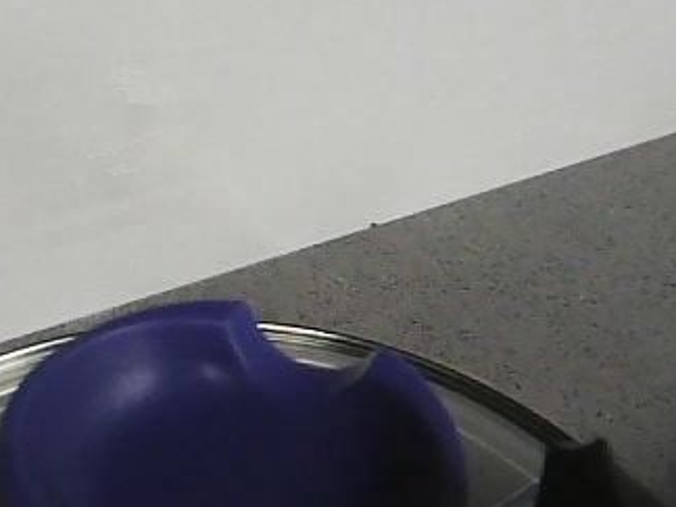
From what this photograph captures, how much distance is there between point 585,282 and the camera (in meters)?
0.53

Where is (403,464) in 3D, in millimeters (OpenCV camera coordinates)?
(9, 28, 139)

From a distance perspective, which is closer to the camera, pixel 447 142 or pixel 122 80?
pixel 122 80

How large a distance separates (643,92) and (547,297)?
183mm

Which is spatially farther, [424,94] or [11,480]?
[424,94]

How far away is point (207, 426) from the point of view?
0.14 meters

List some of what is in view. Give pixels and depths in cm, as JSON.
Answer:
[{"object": "blue cupped knob", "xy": [232, 476], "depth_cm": 14.0}]

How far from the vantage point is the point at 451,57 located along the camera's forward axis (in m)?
0.52

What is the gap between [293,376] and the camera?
0.496 ft

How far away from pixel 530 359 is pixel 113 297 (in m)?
0.19

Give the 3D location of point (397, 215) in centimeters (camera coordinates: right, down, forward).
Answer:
(3.2, -2.0, 55.9)

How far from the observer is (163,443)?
141mm

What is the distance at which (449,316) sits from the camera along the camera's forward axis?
49.3 centimetres

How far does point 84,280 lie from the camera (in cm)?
45.4

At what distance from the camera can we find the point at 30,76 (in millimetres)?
386

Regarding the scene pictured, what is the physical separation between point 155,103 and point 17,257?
0.09 metres

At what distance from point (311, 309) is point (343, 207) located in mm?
69

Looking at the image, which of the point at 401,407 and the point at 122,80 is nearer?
the point at 401,407
